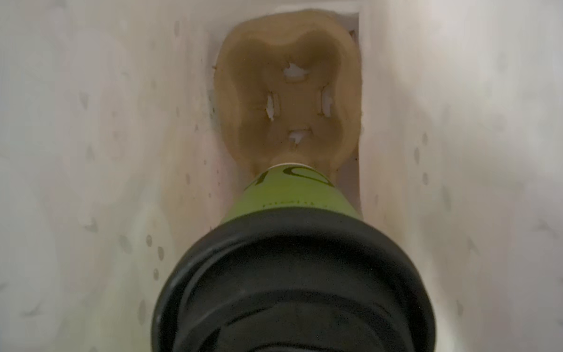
From this vantage point, how far off is the pulp carrier at (285, 92)? (Unit: inches) Number only.
Answer:
8.4
From this vantage point, how far off is the surface at (290, 80)? (Unit: inches) Number only.
Answer:
8.4
From this vantage point, how far off is the surface at (162, 315)? (Unit: inches) Number only.
Answer:
3.2
From this vantage point, how far off is the surface at (319, 118)? (Unit: inches) Number only.
Answer:
8.4
From this vantage point, how far off is the surface at (182, 347)? (Unit: inches) Number only.
Answer:
2.8
From this vantage point, how far off is the surface at (185, 323)? (Unit: inches) Number only.
Answer:
2.9
